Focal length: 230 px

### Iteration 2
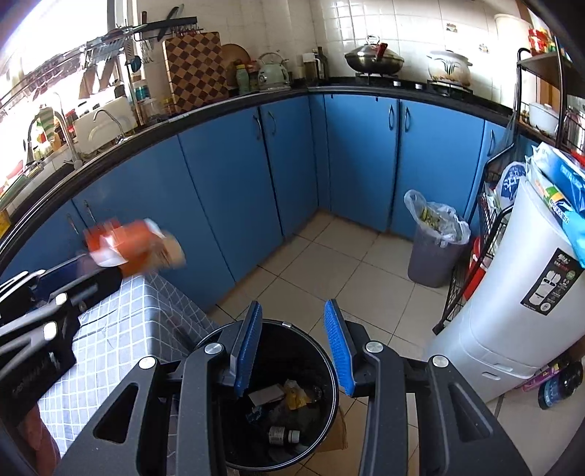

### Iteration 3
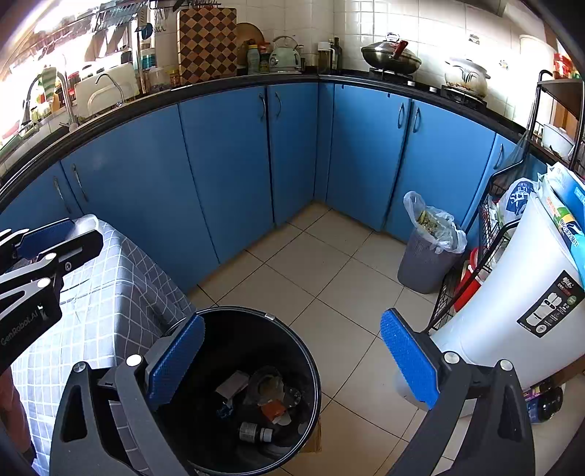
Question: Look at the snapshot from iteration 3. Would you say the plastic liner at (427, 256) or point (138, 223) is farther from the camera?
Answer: plastic liner at (427, 256)

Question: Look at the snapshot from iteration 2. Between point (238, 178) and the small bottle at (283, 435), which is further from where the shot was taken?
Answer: point (238, 178)

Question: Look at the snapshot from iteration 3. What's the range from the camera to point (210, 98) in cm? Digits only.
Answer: 56.4

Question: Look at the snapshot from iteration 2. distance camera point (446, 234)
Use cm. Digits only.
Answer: 72.6

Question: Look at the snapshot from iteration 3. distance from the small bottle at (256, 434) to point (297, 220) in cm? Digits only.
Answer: 110.2

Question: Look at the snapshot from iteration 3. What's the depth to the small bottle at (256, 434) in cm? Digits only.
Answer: 31.4

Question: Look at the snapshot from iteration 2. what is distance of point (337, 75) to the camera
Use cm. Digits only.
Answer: 120.3

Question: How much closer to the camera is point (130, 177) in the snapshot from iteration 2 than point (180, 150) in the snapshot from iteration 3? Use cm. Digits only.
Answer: 8.7

